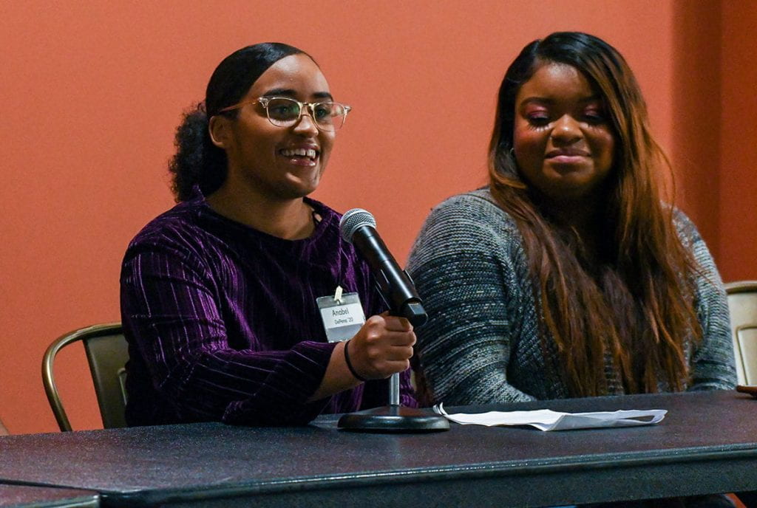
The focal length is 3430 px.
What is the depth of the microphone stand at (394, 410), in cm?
485.8
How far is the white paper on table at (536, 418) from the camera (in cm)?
492.7
